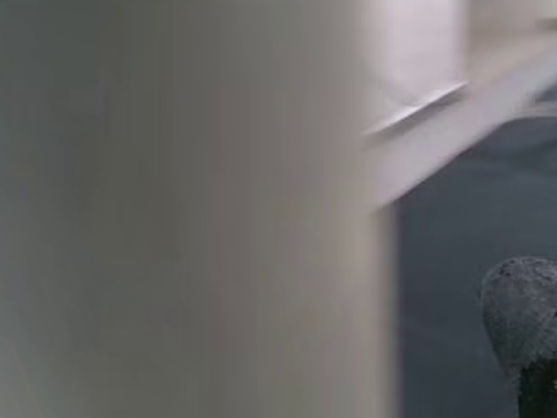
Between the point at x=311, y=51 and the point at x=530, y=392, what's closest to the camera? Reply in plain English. The point at x=311, y=51 is closer.
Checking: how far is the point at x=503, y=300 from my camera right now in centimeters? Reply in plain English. It's about 8.2 cm away.
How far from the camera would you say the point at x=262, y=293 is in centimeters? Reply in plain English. Close to 5.1 cm.
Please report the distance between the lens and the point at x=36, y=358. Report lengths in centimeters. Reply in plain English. Its depth is about 4.9 cm.
